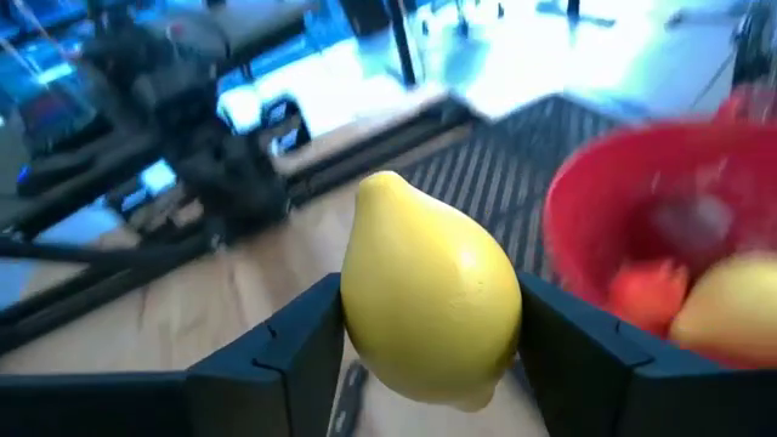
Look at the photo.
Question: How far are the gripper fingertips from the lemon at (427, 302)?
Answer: 0.027 meters

